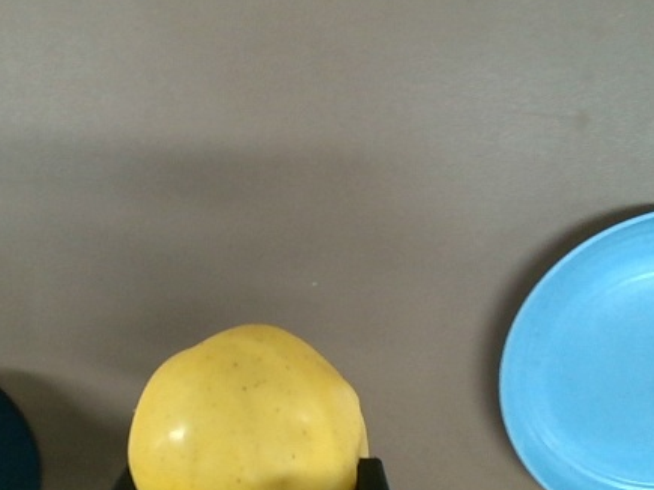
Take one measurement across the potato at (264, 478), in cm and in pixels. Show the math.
Physical size ≈ 5.2 cm
Edges: (133, 480), (357, 477)
Size in the image = sqrt((357 - 133)^2 + (480 - 477)^2) = 224 px
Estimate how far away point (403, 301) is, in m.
0.358
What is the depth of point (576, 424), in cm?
34.8
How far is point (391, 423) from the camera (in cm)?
37.6
